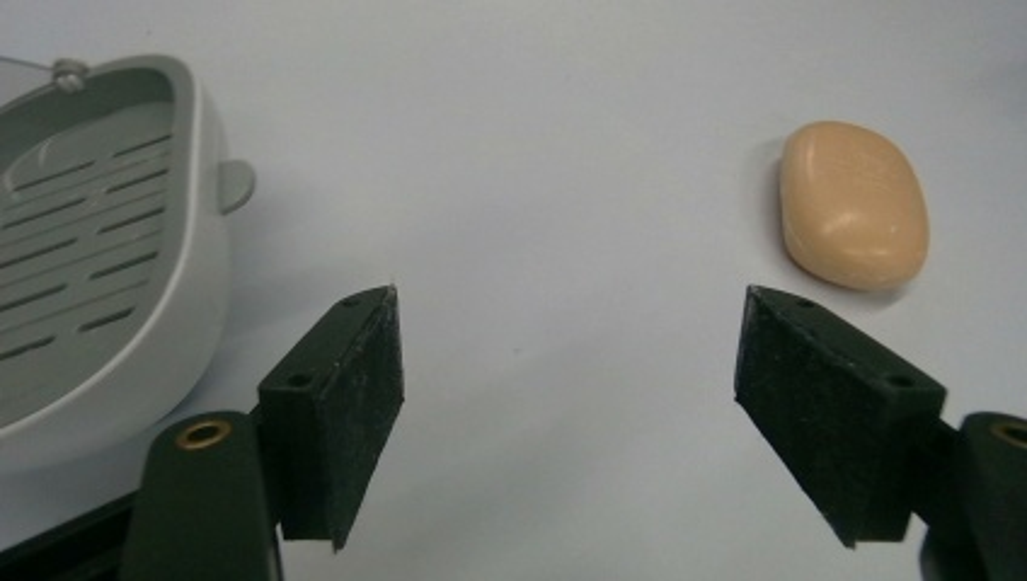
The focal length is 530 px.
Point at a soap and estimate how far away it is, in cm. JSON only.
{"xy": [853, 204], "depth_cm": 20.5}
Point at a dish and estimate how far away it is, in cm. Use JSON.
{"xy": [102, 228], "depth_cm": 14.4}
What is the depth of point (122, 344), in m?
0.104
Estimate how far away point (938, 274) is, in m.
0.217
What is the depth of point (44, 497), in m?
0.134
